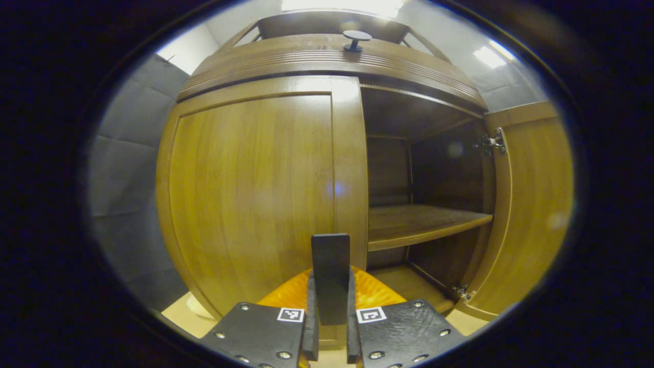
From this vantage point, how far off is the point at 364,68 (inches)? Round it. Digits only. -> 7
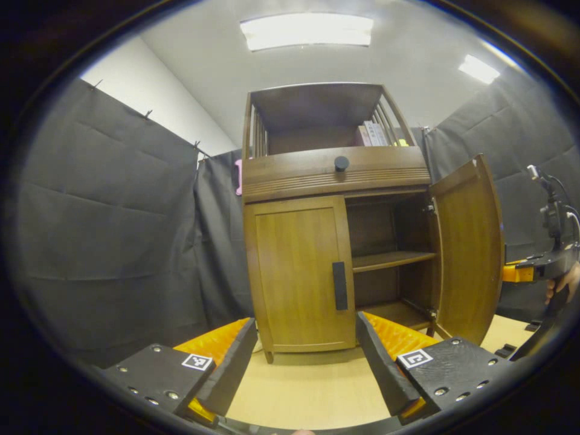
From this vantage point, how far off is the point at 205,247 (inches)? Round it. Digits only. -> 51
